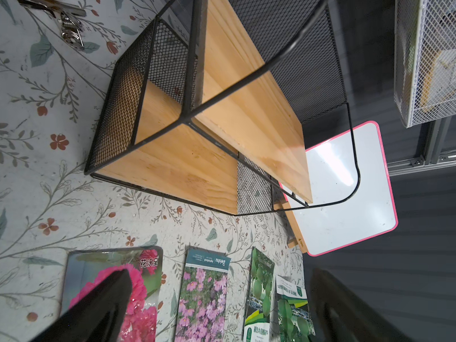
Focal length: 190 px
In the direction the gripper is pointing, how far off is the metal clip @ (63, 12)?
20.7 centimetres
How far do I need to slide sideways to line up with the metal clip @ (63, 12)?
Left 17.5 centimetres
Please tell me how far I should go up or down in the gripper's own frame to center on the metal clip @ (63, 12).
Up 14.0 centimetres
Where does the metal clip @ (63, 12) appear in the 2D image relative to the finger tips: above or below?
Above
